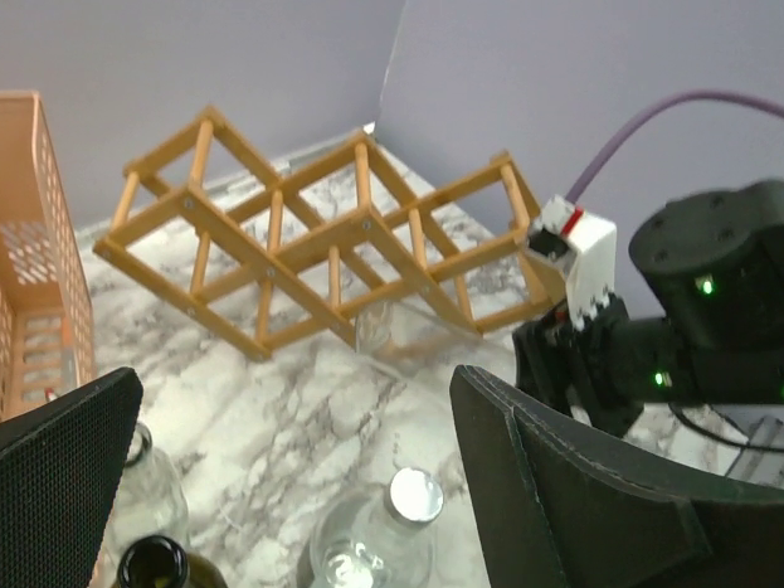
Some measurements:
Mirror this picture across its horizontal midline: is the light-wood lattice wine rack at (273, 261) now right or left of centre?
Answer:
left
Which half of the frame is the better place to drop a tool that must not touch the part of the light-wood lattice wine rack at (273, 261), right or left?
Answer:
right
